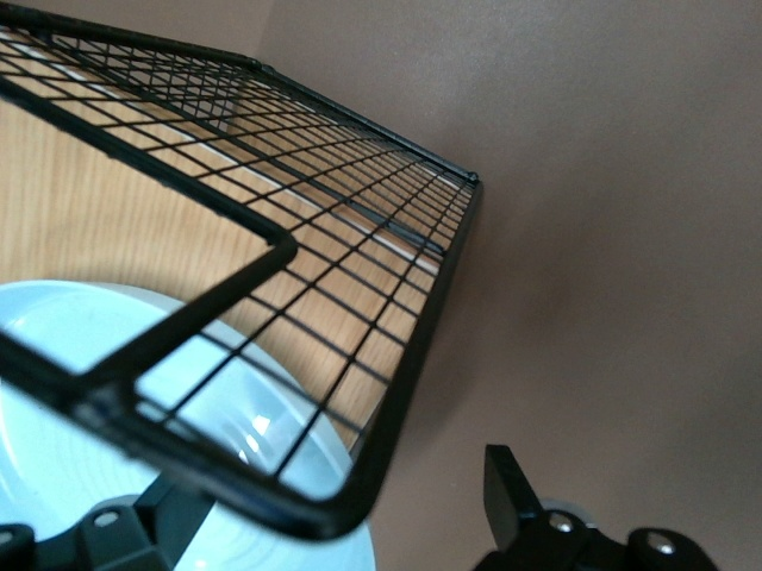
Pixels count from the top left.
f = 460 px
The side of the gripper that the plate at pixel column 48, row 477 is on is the left.
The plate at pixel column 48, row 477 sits 237 millimetres from the camera.
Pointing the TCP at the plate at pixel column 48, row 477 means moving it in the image down.
